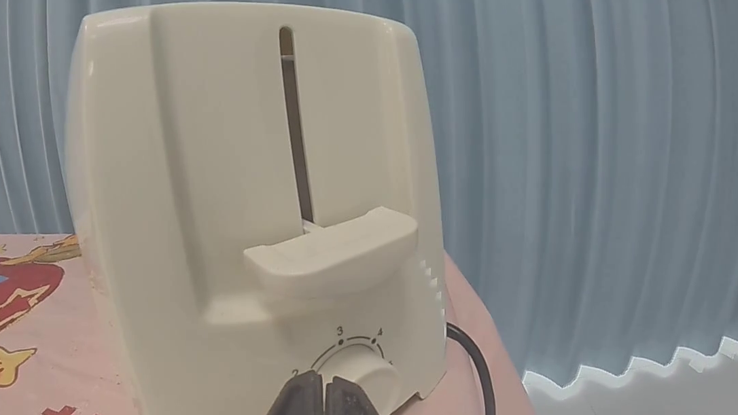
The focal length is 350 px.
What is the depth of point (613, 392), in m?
0.846
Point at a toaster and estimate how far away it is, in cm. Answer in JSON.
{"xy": [194, 221], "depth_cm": 8.3}
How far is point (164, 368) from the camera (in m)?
0.082
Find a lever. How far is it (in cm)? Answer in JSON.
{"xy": [331, 259], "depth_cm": 8.3}
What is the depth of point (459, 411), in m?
0.133
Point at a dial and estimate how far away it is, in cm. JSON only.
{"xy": [357, 371], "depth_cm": 9.9}
